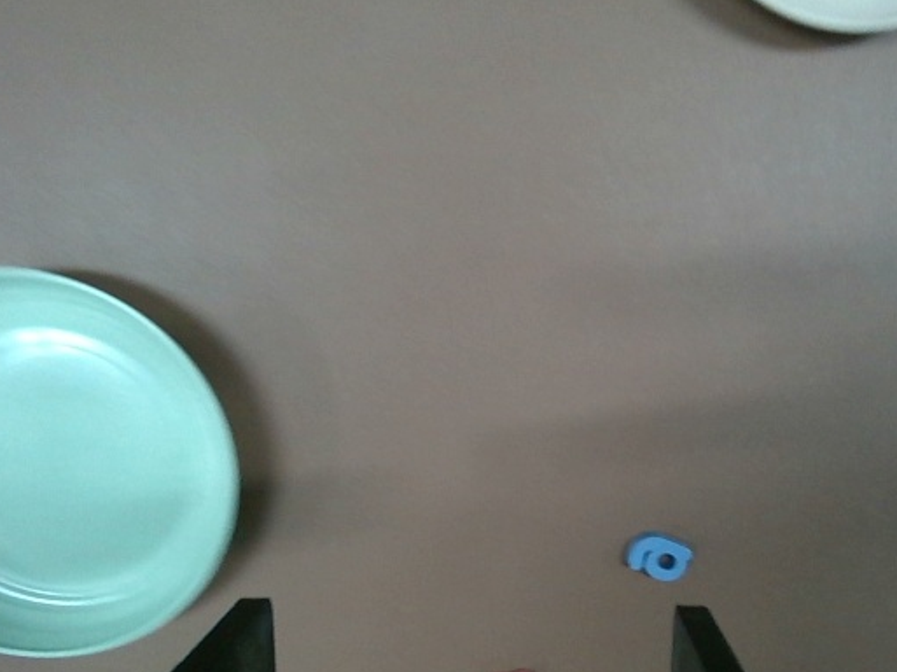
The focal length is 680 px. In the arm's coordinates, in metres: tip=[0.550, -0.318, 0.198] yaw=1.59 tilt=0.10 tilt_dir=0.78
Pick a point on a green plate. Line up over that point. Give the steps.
Green plate: at (76, 462)
Where the gripper would land: (471, 435)
Gap right in the picture ~ -0.206 m
Gap up in the picture ~ -0.005 m
Picture right, in the arm's axes = (cos(yaw), sin(yaw)) = (cos(1.59), sin(1.59)) = (-0.019, 1.000)
Picture up, in the arm's axes = (-sin(yaw), cos(yaw)) = (-1.000, -0.019)
Move = gap right * picture right + gap up * picture up = -0.206 * (-0.019, 1.000) + (-0.005) * (-1.000, -0.019) = (0.009, -0.206) m
New position = tip + move = (0.550, -0.318) + (0.009, -0.206) = (0.559, -0.524) m
Length of the move = sqrt(0.009**2 + (-0.206)**2) = 0.206 m
Lined up before the move (within 0.02 m)? 0.206 >= 0.02, so no
